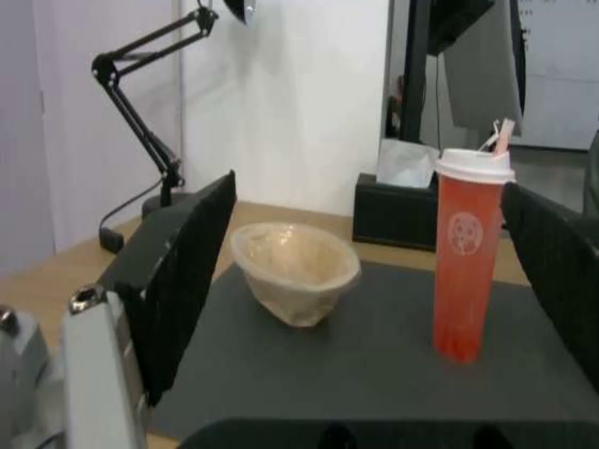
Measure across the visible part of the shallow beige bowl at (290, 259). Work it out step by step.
True size ~ 13.0 cm
Edges: (258, 301), (316, 228)
Apparent size = sqrt((316 - 258)**2 + (301 - 228)**2) = 93 px
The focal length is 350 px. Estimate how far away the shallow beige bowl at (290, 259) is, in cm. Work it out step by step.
Depth = focal length * true size / apparent size = 350 * 13.0 / 93 = 48.9 cm
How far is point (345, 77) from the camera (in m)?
0.85
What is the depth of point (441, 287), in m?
0.42
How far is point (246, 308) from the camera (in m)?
0.48
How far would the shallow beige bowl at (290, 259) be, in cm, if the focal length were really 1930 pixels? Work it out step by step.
Depth = focal length * true size / apparent size = 1930 * 13.0 / 93 = 269.8 cm
